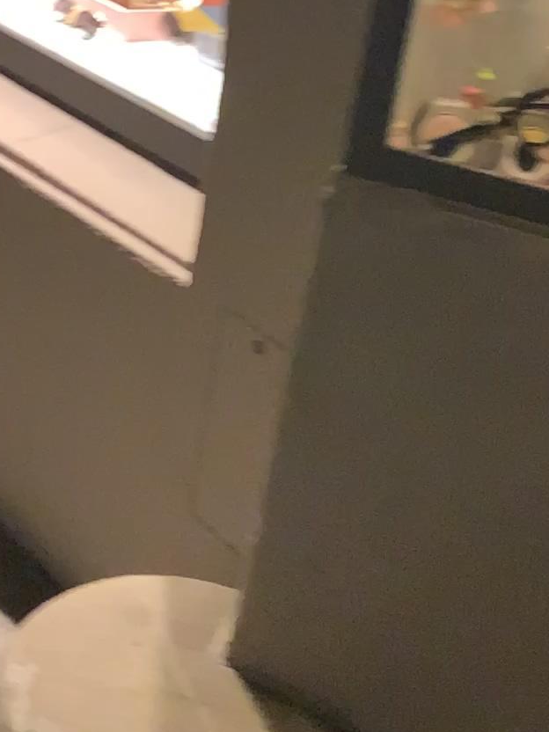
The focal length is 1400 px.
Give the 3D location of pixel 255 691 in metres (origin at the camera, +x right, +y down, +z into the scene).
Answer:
(-0.02, 0.30, 1.35)

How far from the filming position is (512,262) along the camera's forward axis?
115 centimetres

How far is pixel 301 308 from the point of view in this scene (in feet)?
4.05

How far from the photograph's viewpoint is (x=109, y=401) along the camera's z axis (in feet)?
6.05

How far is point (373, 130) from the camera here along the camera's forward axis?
51.0 inches

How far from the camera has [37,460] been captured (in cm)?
203

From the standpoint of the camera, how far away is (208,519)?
1746 mm

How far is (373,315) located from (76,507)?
0.87 m

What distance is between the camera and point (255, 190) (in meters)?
1.55

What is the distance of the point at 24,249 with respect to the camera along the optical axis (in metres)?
1.95

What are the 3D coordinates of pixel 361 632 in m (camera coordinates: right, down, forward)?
(0.08, 0.24, 1.32)

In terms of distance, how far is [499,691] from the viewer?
1296mm

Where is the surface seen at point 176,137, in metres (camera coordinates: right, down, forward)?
(-0.13, -0.31, 1.87)
